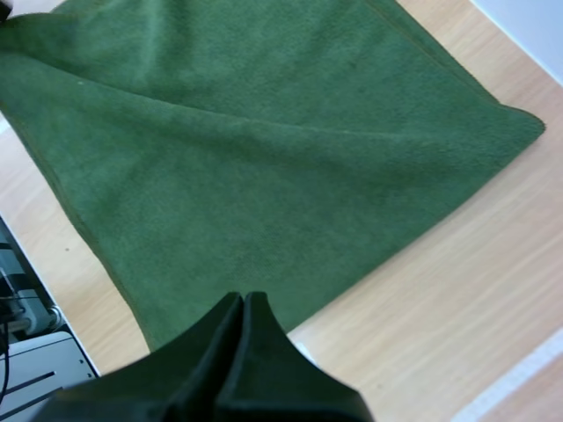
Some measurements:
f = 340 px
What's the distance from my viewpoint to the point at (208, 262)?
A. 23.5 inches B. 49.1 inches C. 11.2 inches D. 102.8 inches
C. 11.2 inches
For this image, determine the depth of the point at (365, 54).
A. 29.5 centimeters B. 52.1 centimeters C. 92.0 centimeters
A. 29.5 centimeters
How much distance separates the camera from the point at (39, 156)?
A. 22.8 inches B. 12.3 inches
B. 12.3 inches
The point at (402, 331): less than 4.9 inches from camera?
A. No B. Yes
A. No
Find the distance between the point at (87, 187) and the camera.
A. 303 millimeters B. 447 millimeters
A. 303 millimeters
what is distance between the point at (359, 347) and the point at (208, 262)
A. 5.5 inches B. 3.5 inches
A. 5.5 inches
